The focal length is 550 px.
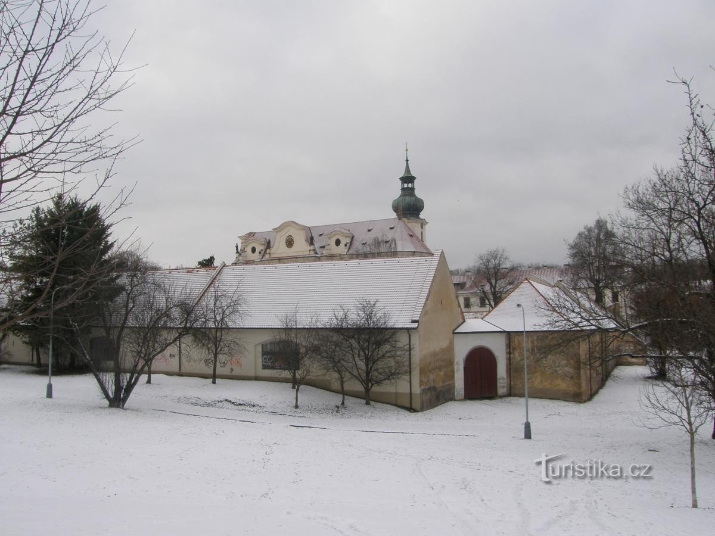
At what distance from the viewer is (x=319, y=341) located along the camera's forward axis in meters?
27.6

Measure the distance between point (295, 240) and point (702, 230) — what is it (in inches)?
2500

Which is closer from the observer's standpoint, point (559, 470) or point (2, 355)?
point (559, 470)

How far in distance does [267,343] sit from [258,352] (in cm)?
86

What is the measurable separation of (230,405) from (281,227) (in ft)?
178

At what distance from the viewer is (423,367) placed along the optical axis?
28.0 meters

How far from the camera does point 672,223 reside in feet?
60.7

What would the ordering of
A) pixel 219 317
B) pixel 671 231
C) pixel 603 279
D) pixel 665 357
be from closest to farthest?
pixel 665 357 < pixel 671 231 < pixel 219 317 < pixel 603 279

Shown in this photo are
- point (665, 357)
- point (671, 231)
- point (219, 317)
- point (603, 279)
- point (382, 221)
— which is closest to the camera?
point (665, 357)

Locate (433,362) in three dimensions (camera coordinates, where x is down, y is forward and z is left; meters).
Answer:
(5.04, 29.30, -4.06)

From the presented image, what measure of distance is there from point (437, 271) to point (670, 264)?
541 inches

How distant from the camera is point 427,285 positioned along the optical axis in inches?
1163

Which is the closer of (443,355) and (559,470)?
(559,470)

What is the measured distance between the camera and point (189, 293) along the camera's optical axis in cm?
3241

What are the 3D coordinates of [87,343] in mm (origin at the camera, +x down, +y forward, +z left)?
(4561, 33188, 16314)

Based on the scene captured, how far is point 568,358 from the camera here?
29859mm

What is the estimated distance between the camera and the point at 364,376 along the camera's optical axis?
27859mm

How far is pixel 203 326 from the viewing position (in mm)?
28906

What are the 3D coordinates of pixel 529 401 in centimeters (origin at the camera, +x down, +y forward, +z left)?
(730, 2994, -942)

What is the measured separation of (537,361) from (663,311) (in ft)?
41.8

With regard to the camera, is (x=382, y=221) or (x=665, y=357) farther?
(x=382, y=221)

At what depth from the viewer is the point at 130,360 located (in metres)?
31.9

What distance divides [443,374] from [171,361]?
52.6 feet
